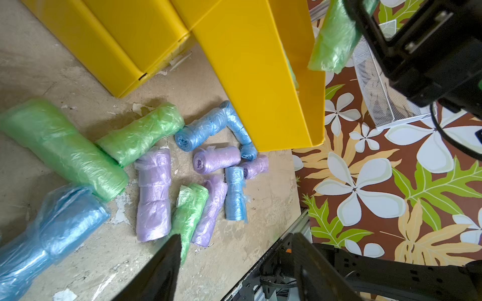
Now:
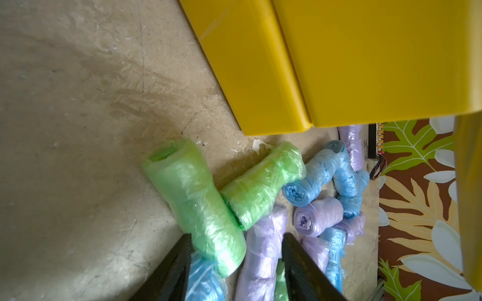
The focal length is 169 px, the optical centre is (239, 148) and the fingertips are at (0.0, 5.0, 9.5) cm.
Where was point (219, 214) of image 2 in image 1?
[86, 152]
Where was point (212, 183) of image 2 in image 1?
[74, 131]
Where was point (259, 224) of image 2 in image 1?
[140, 162]
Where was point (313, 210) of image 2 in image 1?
[204, 152]
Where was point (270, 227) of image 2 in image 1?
[151, 162]
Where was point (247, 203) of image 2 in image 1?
[117, 144]
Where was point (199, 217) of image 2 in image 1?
[62, 154]
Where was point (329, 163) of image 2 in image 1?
[215, 116]
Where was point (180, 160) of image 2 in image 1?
[27, 109]
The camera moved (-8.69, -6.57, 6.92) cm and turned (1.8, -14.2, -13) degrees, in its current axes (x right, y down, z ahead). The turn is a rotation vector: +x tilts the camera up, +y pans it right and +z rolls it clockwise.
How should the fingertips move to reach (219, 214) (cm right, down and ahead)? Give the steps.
Match in image 1: (86, 152)
Lens distortion: small
Corrected for the turn = (86, 152) rotated by (-1.8, 14.2, 13) degrees = (151, 132)
Disparity in y = 132 - 214 = -82 px
Pixels from centre = 132 - 148 = -16 px
Depth = (focal length · move down - pixels from centre · move ahead) / disparity = (169 · (-6.57) - (-16) · 6.92) / (-82) = (-1110.33 - (-110.72)) / (-82) = -999.61 / (-82) = 12.2 cm
Right of the camera ≈ -1.4 cm
Down from the camera ≈ 4.5 cm
From the fingertips = (right, down, depth) - fingertips = (-1.4, 4.5, 12.2) - (0.0, 5.0, 9.5) = (-1.4, -0.5, 2.7) cm
Between the fingers? no
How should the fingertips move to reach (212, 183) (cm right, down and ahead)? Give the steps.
Match in image 1: (74, 131)
Lens distortion: small
Corrected for the turn = (74, 131) rotated by (-1.8, 14.2, 13) degrees = (147, 113)
Disparity in y = 113 - 183 = -70 px
Pixels from centre = 113 - 148 = -35 px
Depth = (focal length · move down - pixels from centre · move ahead) / disparity = (169 · (-6.57) - (-35) · 6.92) / (-70) = (-1110.33 - (-242.2)) / (-70) = -868.13 / (-70) = 12.4 cm
Right of the camera = (x - centre x) · depth / focal length = (212 - 239) · 12.4 / 169 = -2.0 cm
Down from the camera = (y - centre y) · depth / focal length = (183 - 148) · 12.4 / 169 = 2.6 cm
From the fingertips = (right, down, depth) - fingertips = (-2.0, 2.6, 12.4) - (0.0, 5.0, 9.5) = (-2.0, -2.4, 2.9) cm
Between the fingers? no
